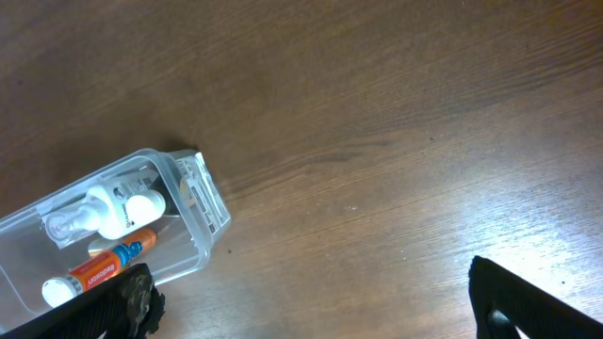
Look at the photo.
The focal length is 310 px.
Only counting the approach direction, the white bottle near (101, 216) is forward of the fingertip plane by 18.1 cm.
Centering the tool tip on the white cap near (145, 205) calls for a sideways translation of 14.4 cm to the left.
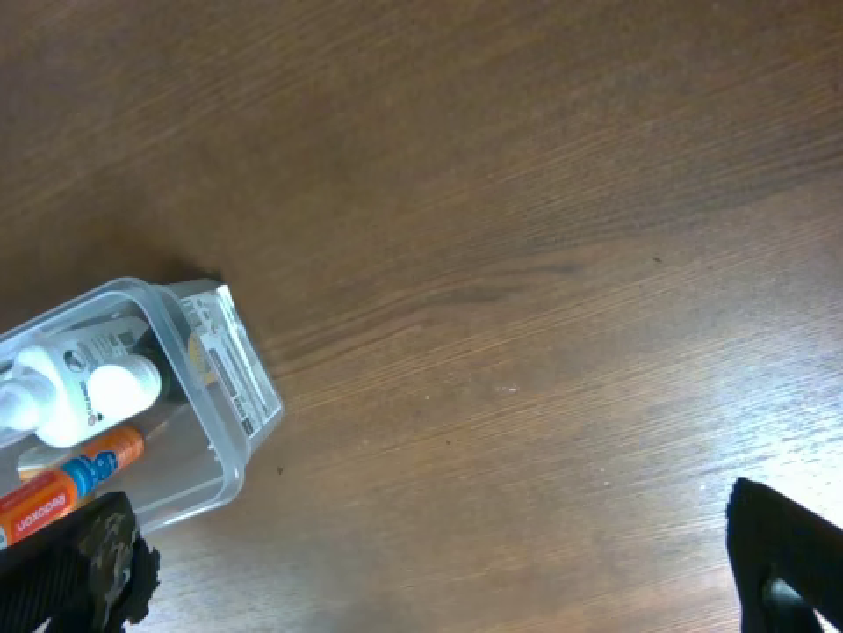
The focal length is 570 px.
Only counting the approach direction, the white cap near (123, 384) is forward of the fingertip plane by 17.2 cm.
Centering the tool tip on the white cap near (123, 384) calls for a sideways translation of 14.4 cm to the left.
